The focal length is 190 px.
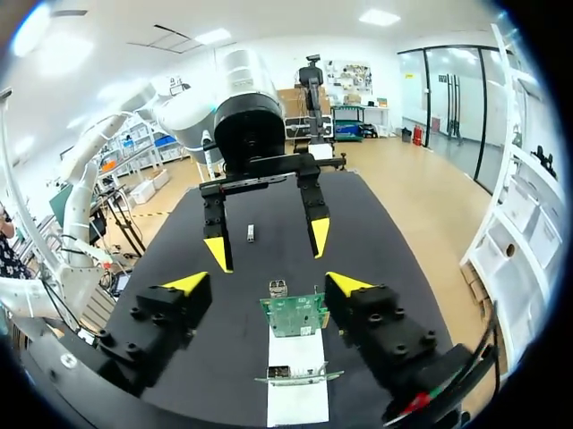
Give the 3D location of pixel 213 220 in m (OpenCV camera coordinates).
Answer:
(-0.063, 0.013, 0.190)

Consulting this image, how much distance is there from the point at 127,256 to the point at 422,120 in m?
5.537

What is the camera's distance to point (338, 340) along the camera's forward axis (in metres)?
0.221

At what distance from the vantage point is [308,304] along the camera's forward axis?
162 mm

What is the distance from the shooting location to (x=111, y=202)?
2.248 metres

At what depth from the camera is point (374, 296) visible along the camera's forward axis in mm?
65

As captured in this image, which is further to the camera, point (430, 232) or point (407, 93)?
point (407, 93)

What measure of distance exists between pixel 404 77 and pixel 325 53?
78.92 inches

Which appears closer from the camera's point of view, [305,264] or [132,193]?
[305,264]

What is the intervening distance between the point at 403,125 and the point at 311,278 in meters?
4.986

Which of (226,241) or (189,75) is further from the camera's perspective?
(189,75)

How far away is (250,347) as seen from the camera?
0.232 meters

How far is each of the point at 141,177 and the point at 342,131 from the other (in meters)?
4.054

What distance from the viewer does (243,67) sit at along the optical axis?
231mm

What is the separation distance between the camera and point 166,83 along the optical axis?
3003 mm

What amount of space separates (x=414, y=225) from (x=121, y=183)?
5616mm

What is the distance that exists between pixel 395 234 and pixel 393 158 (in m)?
2.793

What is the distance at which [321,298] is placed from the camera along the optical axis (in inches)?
6.16

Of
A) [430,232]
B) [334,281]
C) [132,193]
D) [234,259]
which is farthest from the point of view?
[132,193]

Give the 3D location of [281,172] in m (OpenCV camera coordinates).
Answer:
(0.008, -0.038, 0.203)

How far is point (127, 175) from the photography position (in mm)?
4073

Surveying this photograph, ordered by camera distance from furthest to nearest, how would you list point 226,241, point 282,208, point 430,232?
1. point 430,232
2. point 282,208
3. point 226,241

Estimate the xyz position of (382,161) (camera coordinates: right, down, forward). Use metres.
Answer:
(1.640, -0.706, 2.454)
